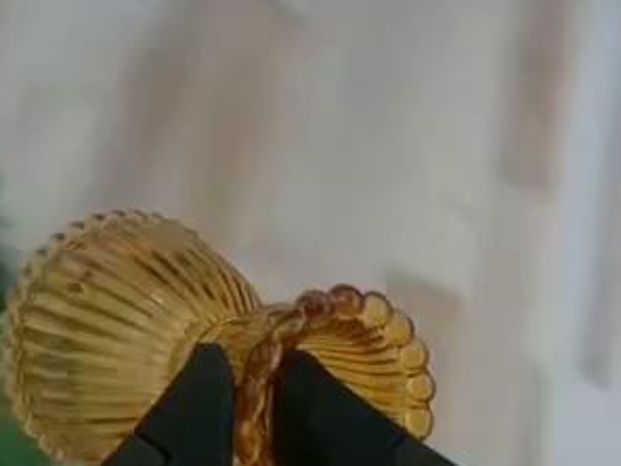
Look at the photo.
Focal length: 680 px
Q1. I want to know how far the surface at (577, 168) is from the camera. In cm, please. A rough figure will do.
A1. 46

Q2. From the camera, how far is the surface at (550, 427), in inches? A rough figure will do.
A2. 16

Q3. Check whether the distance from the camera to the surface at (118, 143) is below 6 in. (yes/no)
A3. no

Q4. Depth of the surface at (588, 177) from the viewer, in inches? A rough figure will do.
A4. 18

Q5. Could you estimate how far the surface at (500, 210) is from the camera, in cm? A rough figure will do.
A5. 43

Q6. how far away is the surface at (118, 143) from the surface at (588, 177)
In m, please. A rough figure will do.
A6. 0.29

